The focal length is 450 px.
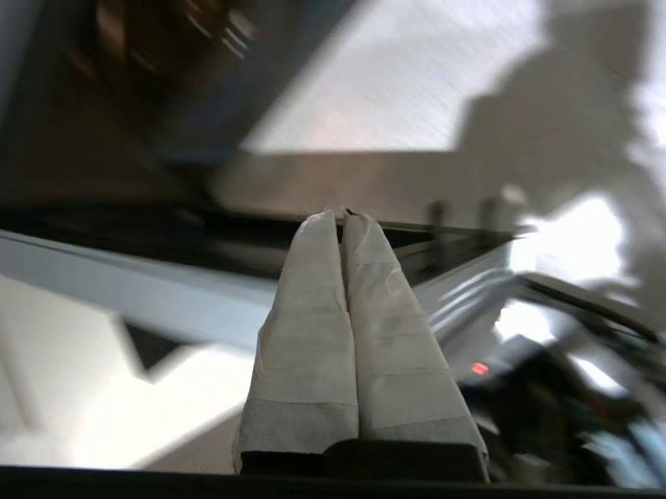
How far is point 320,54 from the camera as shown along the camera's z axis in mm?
467

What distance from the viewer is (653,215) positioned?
1.150ft

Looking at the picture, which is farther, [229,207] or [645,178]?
[229,207]

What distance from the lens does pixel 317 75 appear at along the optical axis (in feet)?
1.547

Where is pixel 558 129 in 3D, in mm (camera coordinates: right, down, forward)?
(179, -95, 371)

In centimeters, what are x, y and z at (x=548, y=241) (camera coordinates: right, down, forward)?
(17.9, -0.7, 38.9)

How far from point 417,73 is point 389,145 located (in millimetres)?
70

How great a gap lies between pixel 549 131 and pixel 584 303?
0.480 ft

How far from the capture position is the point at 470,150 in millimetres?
407

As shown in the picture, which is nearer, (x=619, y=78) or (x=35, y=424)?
(x=619, y=78)

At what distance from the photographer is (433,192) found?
0.429m

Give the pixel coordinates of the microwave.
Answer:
(141, 229)

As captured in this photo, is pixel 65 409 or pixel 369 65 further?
pixel 65 409

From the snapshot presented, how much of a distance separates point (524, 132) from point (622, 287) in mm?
148

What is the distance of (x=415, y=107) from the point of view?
1.399 ft

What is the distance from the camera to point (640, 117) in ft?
1.129

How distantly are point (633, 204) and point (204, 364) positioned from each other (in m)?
0.523

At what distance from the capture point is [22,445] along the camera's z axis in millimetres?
902
